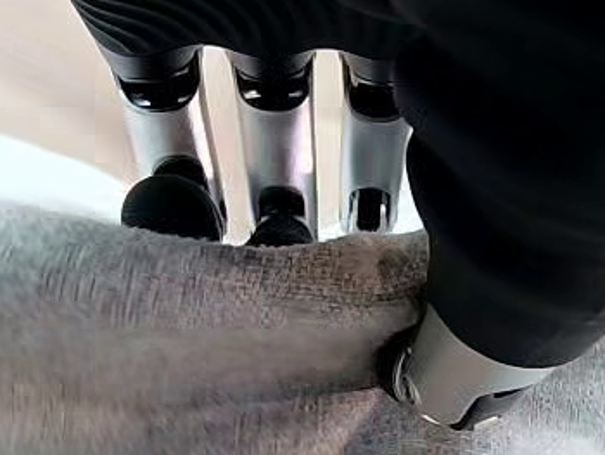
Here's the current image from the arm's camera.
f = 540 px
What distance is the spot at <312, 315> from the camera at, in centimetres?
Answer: roughly 9.4 cm
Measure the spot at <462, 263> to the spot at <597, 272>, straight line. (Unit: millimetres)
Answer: roughly 17 mm
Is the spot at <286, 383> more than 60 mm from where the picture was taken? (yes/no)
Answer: yes
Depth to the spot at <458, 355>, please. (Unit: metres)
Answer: roughly 0.084 m
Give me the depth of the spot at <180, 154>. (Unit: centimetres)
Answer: roughly 14.2 cm
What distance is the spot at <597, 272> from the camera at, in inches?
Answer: roughly 2.4 in
